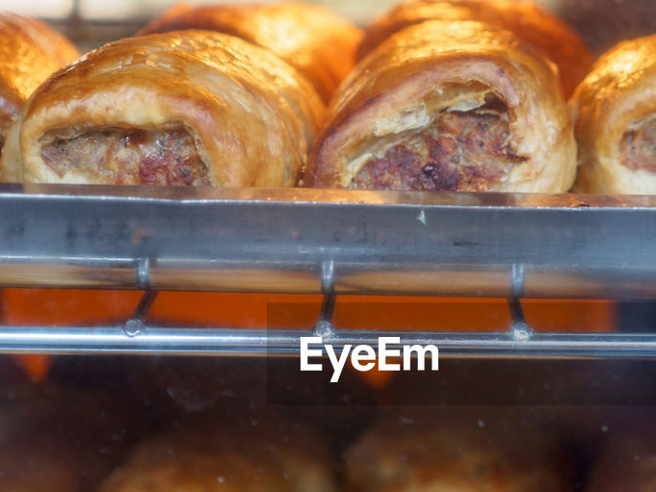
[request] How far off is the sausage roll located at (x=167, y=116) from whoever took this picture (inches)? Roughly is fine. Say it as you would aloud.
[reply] Eleven inches
